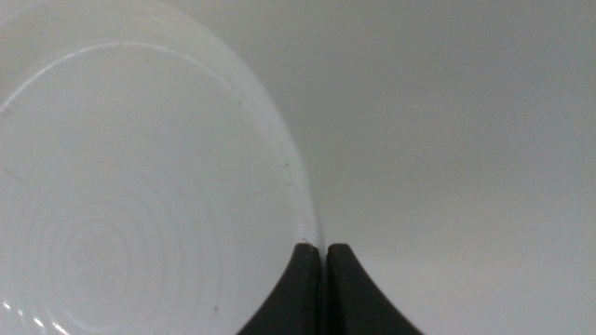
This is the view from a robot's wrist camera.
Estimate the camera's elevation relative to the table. 25.2 cm.
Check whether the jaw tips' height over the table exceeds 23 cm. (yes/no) No.
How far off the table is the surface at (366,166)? 0.0 cm.
